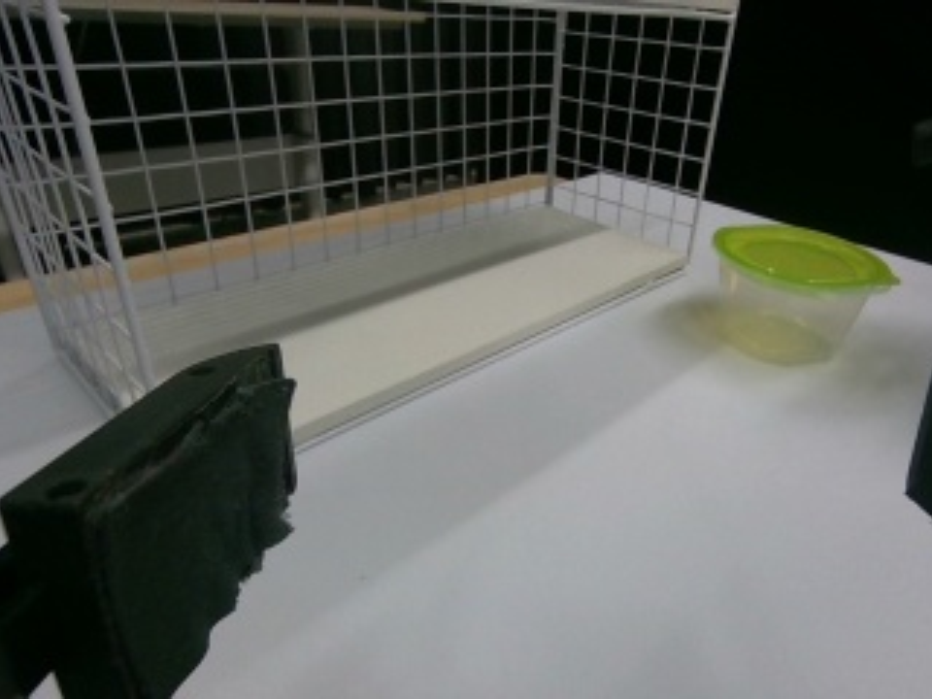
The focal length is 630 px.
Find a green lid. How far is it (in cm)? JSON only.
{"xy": [787, 254], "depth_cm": 39.6}
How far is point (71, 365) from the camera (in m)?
0.328
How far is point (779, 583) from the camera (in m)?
0.241
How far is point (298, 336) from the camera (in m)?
0.346
